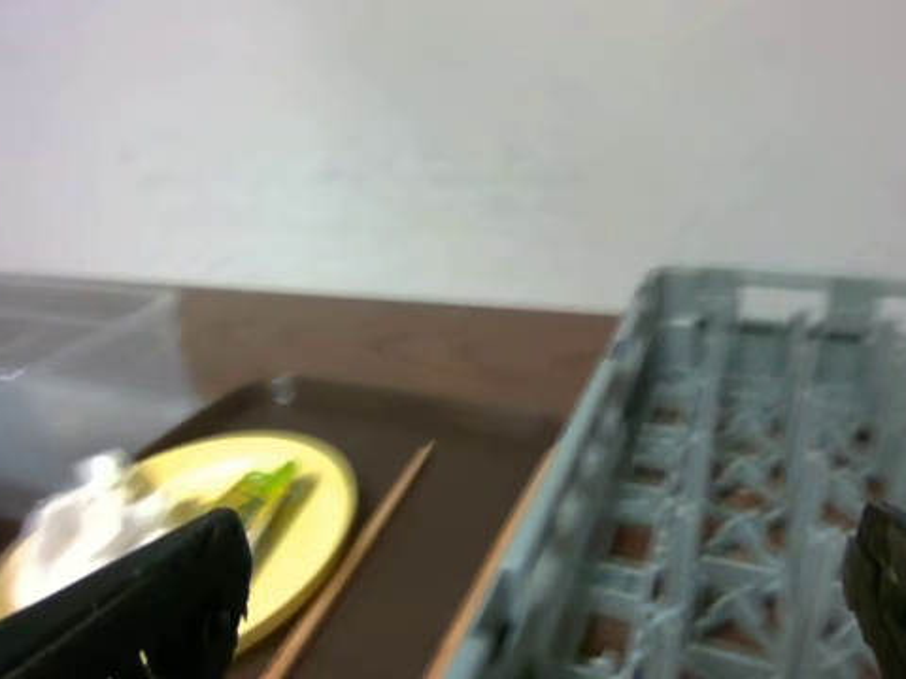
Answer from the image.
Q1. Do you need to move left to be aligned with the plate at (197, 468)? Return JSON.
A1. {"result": true}

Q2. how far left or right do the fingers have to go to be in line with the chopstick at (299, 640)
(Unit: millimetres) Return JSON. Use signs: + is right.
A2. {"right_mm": -118}

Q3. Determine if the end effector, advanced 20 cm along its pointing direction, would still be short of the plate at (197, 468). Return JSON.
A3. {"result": true}

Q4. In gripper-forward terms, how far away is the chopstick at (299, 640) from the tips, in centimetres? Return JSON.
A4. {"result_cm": 13.6}

